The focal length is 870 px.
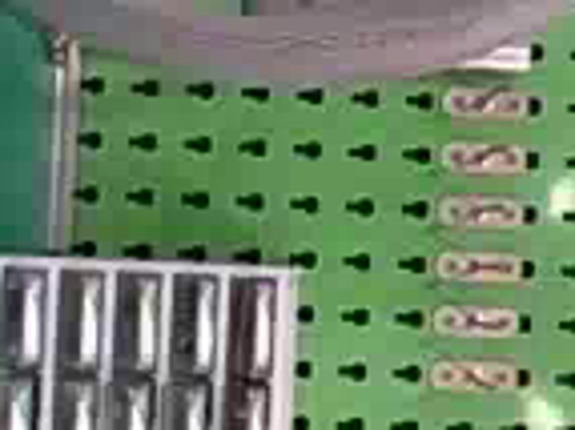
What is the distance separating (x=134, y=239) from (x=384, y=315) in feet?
0.77

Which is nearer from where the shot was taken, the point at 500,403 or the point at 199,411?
the point at 199,411

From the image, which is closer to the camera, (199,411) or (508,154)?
(199,411)

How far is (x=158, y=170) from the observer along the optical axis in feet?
2.64

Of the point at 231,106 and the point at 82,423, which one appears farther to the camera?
the point at 231,106

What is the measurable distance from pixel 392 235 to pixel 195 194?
18.3cm

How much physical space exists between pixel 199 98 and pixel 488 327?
336 mm

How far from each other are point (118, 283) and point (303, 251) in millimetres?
196

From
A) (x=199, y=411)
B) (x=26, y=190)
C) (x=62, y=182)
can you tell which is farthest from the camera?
(x=62, y=182)

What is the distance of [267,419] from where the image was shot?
0.63 meters

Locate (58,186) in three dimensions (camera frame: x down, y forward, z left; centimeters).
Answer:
(-2.4, 80.0, 20.2)

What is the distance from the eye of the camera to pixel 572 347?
765mm

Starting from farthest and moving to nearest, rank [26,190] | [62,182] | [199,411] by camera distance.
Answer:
[62,182]
[26,190]
[199,411]

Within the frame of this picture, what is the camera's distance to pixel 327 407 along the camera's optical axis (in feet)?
2.55

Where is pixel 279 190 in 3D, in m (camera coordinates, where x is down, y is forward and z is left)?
(-0.021, 0.796, 0.005)

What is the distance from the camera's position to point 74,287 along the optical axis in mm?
653

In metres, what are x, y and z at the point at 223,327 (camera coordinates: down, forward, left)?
(0.082, 0.634, 0.045)

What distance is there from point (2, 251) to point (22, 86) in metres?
0.14

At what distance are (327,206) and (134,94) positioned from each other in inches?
7.97

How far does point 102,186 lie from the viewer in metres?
0.81

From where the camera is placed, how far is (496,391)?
0.77m

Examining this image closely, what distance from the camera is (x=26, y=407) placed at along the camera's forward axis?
636mm

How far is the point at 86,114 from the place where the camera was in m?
0.81
